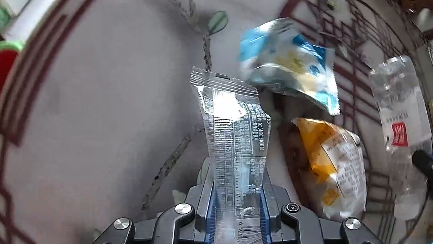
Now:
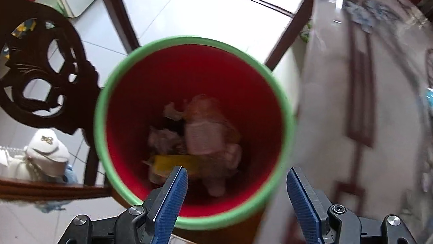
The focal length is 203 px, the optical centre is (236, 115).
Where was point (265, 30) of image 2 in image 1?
hidden
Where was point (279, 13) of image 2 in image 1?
out of view
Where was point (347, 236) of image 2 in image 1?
on the gripper
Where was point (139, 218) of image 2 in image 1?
on the gripper
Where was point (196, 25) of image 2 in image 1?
hidden
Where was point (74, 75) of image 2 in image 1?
out of view
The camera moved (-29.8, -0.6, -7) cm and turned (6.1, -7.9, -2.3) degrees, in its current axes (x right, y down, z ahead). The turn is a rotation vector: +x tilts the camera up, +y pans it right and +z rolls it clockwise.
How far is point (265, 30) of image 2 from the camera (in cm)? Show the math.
Match in image 1: hidden, so can't triangulate
Depth: about 117.2 cm
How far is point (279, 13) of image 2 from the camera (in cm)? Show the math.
Match in image 1: out of view, so can't triangulate
Depth: about 126.0 cm
